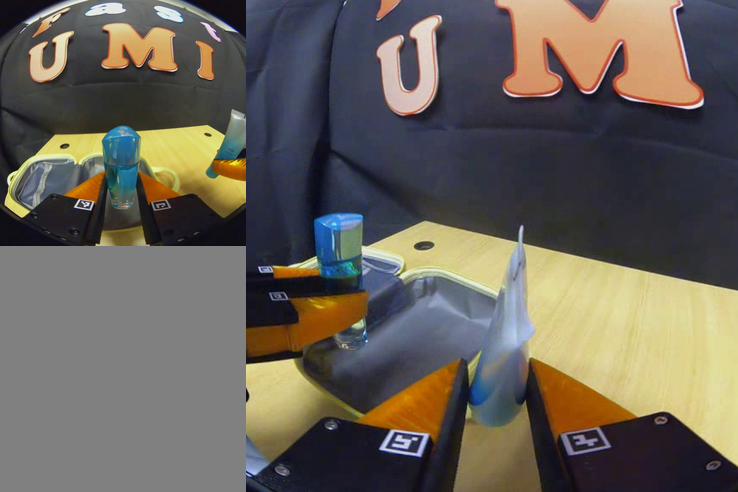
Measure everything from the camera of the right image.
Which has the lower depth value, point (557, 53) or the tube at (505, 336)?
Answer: tube at (505, 336)
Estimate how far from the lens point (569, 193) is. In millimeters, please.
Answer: 527
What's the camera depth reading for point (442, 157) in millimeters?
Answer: 642
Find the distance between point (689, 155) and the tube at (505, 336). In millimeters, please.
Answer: 454
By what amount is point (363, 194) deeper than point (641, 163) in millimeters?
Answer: 508
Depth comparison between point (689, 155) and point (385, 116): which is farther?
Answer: point (385, 116)
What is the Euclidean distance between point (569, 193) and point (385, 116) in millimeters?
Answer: 569
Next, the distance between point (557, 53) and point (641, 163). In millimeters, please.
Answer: 270
